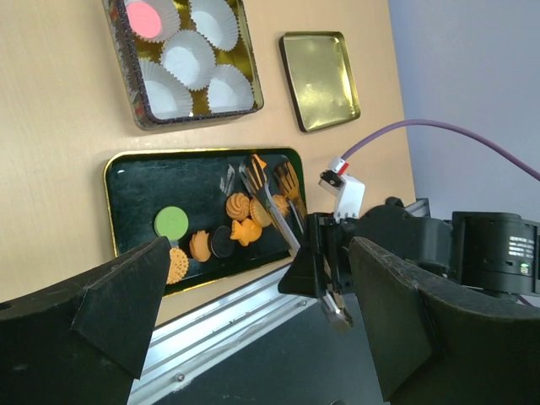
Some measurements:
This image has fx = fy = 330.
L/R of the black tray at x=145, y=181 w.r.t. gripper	left
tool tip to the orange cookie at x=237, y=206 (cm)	34.1
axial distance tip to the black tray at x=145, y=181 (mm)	205
